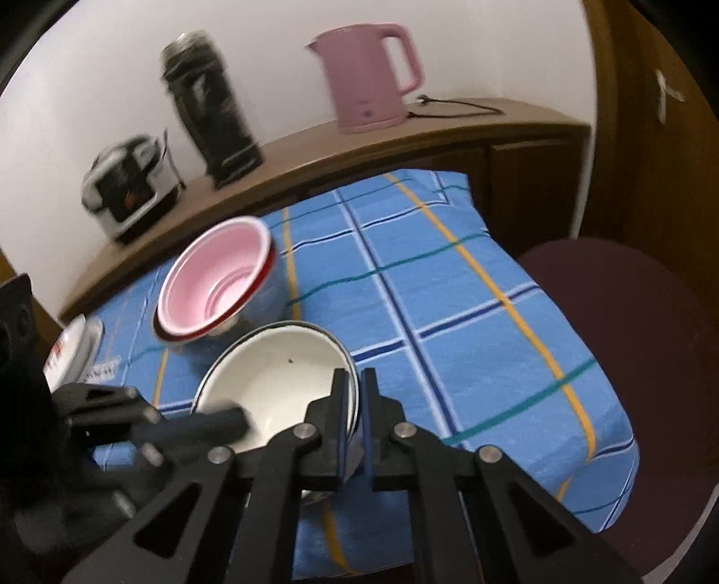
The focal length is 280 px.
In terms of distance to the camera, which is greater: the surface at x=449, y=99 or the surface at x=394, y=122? The surface at x=449, y=99
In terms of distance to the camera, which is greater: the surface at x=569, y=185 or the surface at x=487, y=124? The surface at x=569, y=185
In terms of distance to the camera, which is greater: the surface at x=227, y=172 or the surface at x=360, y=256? The surface at x=227, y=172
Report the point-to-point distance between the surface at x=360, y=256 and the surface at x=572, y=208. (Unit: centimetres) 71.4 cm
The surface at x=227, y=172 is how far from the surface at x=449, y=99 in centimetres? 70.4 cm
